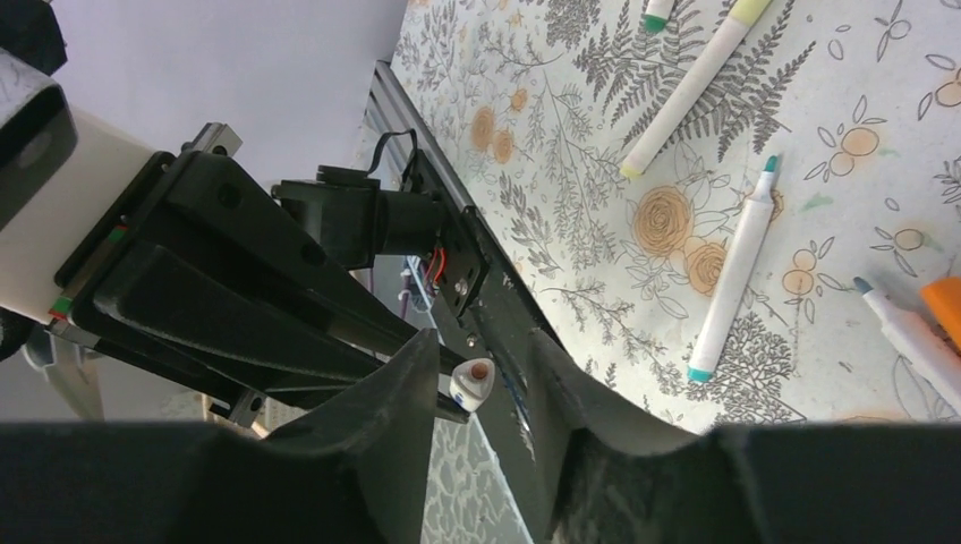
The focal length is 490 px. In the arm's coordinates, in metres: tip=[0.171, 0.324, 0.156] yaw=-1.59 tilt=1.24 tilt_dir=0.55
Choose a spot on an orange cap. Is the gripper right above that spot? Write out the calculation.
Orange cap: at (932, 291)
Spot straight below the gripper: (759, 320)
Gap right in the image ≈ 0.066 m
Gap up in the image ≈ 0.013 m
Image right, in the arm's axes = (cos(yaw), sin(yaw)) = (cos(-1.59), sin(-1.59)) = (-0.019, -1.000)
Image up, in the arm's axes = (-sin(yaw), cos(yaw)) = (1.000, -0.019)
Move = gap right * image right + gap up * image up = 0.066 * (-0.019, -1.000) + 0.013 * (1.000, -0.019) = (0.012, -0.066) m
Target = tip + move = (0.171, 0.324) + (0.012, -0.066) = (0.183, 0.258) m
Length of the move = sqrt(0.012^2 + (-0.066)^2) = 0.067 m
Lined up (within 0.02 m)? 0.067 >= 0.02, so no
